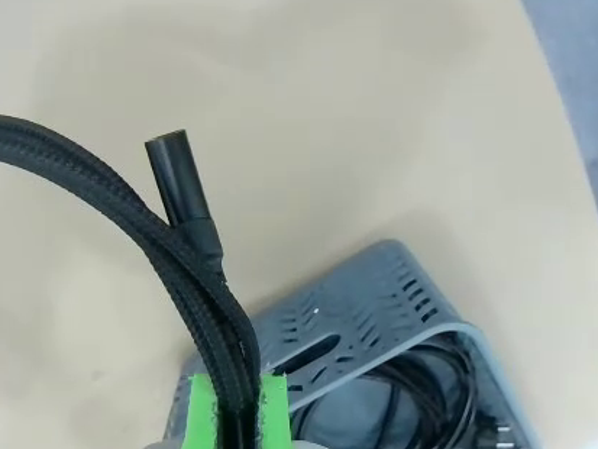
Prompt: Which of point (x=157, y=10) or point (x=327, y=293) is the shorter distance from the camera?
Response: Point (x=157, y=10)

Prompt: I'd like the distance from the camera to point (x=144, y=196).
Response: 34.1 cm

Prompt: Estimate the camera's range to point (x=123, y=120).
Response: 32.2 cm

